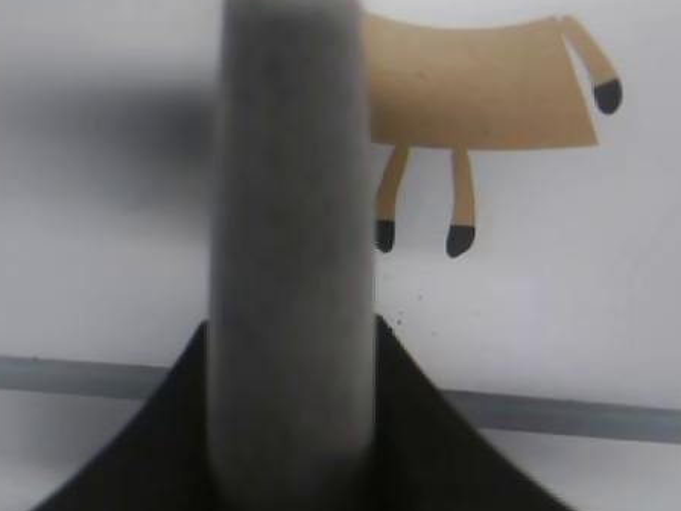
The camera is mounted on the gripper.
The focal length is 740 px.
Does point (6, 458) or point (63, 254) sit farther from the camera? point (6, 458)
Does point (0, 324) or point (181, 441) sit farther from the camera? point (0, 324)
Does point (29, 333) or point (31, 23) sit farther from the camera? point (29, 333)
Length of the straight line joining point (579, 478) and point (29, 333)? 4.9 inches
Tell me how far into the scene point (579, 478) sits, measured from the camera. 6.8 inches
